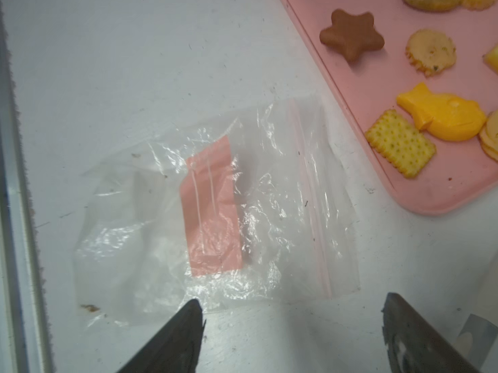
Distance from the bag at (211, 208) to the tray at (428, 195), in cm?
About 16.5cm
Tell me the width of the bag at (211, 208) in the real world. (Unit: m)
About 0.134m
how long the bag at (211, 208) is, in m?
About 0.202m
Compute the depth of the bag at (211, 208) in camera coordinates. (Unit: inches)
About 6.8in
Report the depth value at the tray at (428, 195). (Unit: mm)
About 172mm
